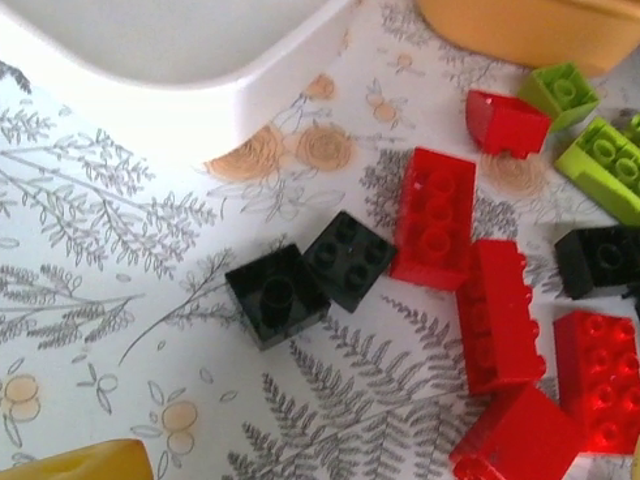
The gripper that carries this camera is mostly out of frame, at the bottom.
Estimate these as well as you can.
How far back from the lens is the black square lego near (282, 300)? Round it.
20cm.
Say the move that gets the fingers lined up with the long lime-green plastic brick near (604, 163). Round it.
12cm to the right and 1cm up.
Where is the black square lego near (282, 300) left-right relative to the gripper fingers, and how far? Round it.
4cm to the left.
